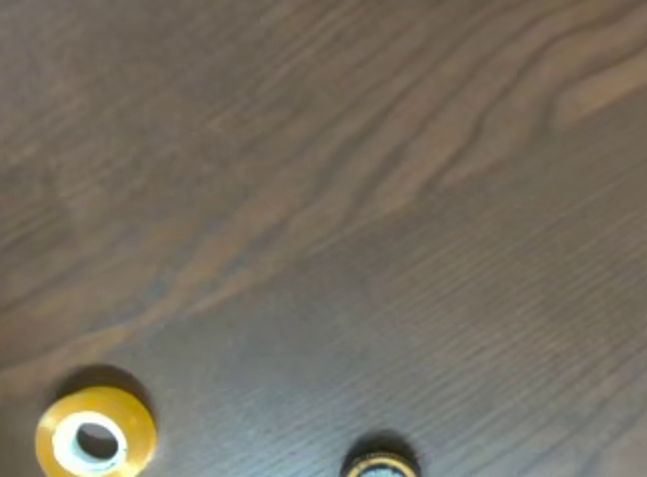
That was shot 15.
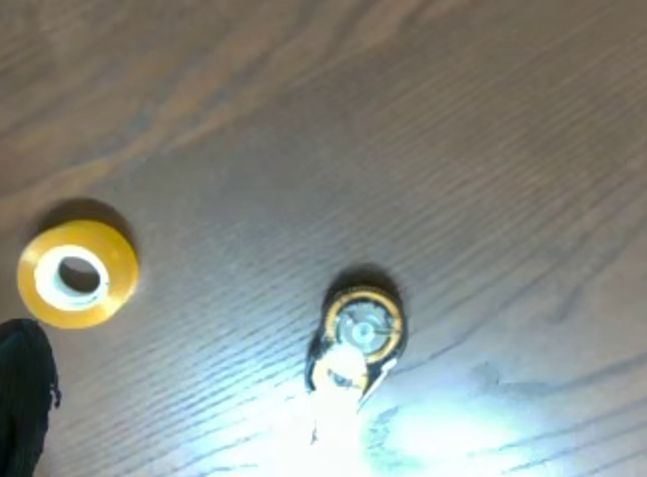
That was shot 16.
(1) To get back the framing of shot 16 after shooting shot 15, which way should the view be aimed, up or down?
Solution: Down
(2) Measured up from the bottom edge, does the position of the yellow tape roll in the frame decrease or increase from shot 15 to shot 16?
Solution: Increase
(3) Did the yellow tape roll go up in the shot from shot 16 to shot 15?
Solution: No
